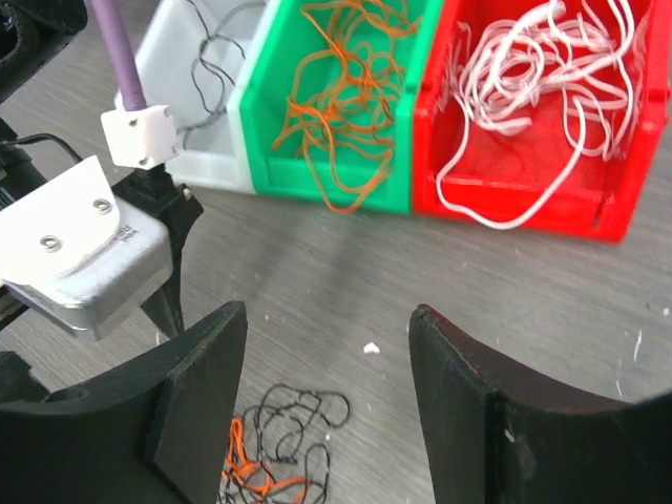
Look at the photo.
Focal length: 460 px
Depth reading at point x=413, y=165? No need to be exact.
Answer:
272 mm
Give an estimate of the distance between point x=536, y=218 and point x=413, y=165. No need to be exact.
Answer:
76 mm
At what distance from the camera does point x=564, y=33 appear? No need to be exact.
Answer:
283 mm
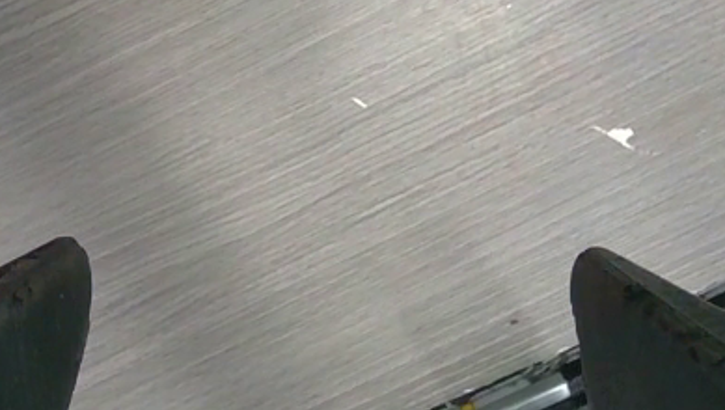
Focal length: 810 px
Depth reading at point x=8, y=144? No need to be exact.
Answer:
344 mm
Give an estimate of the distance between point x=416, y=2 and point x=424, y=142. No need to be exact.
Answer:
63 mm
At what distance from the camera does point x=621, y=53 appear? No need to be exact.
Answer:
355 mm
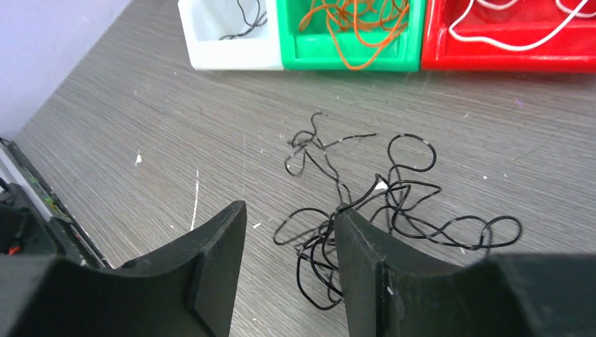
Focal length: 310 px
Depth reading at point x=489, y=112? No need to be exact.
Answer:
220 mm
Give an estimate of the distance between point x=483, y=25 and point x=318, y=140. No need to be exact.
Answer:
143 mm
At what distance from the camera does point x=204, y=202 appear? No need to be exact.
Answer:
289 mm
